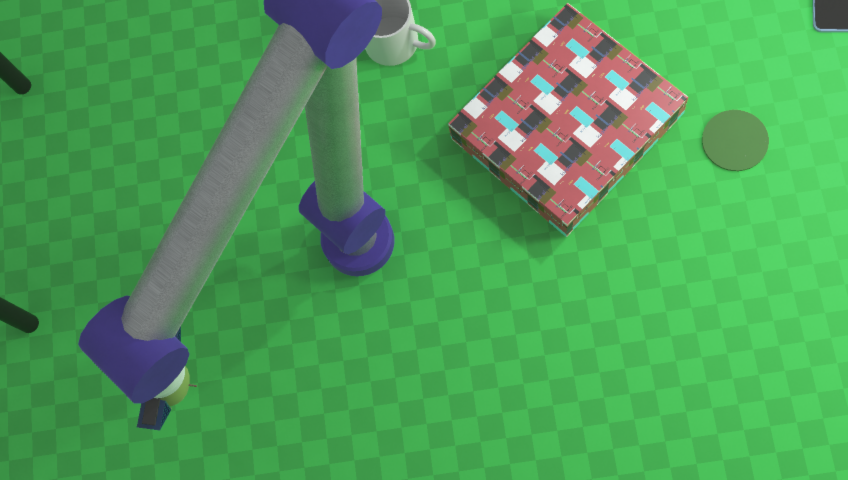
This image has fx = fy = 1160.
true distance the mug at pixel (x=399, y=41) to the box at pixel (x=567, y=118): 0.27 metres
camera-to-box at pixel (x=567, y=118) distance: 1.62 metres
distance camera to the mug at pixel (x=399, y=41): 1.67 metres
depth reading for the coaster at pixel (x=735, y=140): 1.64 metres
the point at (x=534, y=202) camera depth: 1.61 metres
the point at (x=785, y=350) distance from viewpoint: 1.55 metres
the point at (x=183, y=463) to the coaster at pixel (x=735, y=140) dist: 0.89 metres
